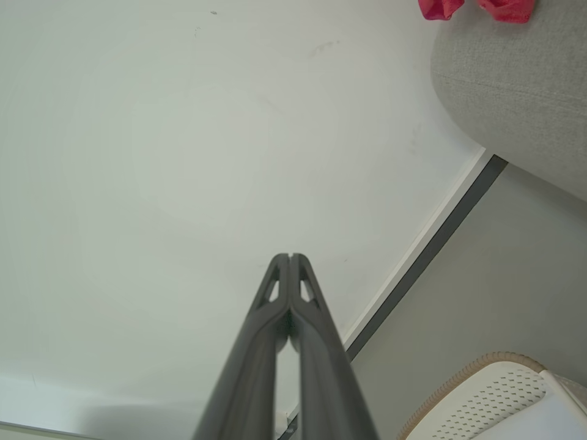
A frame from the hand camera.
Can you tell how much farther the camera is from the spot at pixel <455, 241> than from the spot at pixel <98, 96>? 17.5 centimeters
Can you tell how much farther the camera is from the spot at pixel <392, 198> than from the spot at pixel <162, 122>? 11.0 centimeters
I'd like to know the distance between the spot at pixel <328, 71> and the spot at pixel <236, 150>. 20.0 centimeters
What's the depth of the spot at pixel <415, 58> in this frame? 49.9 centimeters
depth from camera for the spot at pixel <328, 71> 49.8 centimeters
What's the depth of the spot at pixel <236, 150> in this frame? 54.4 centimeters
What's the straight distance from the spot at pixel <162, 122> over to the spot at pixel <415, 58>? 43.0 centimeters
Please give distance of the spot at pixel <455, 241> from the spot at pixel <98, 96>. 73.6 centimeters
